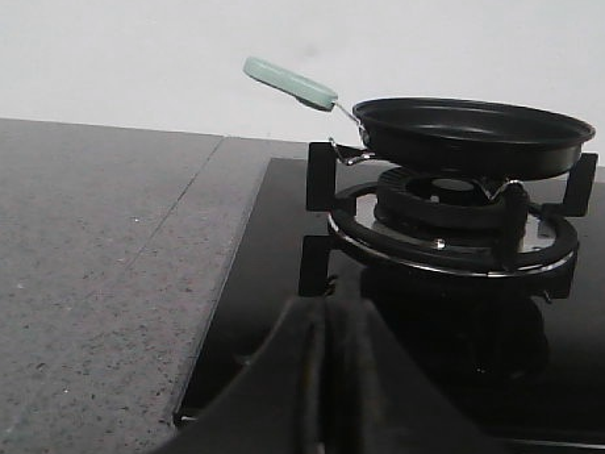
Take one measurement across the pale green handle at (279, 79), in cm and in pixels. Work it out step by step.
Actual size ≈ 6.2 cm
Edges: (245, 64), (337, 105)
Size in pixels = √((337 − 245)² + (105 − 64)²) = 101 px
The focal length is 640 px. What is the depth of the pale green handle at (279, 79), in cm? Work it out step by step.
Distance from the camera = focal length × actual size / size in pixels = 640 × 6.2 / 101 = 39.3 cm
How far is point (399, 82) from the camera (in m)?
0.73
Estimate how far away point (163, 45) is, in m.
0.71
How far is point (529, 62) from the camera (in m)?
0.72
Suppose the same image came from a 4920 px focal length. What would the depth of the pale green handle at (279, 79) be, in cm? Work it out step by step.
Distance from the camera = focal length × actual size / size in pixels = 4920 × 6.2 / 101 = 302.0 cm
